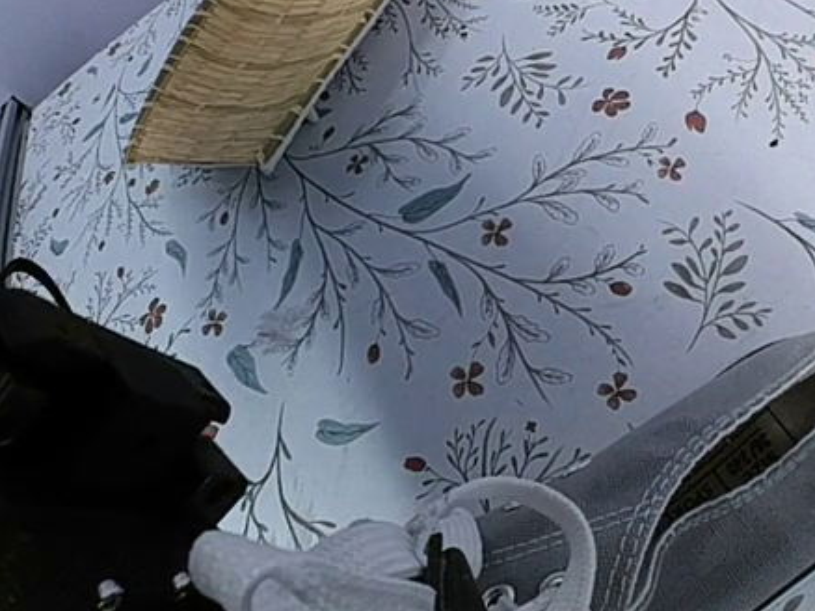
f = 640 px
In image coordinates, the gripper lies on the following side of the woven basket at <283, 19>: right.
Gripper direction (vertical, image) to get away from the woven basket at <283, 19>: down.
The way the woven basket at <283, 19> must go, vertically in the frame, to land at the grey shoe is down.
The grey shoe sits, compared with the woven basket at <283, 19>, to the right in the photo.
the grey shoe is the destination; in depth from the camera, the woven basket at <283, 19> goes closer
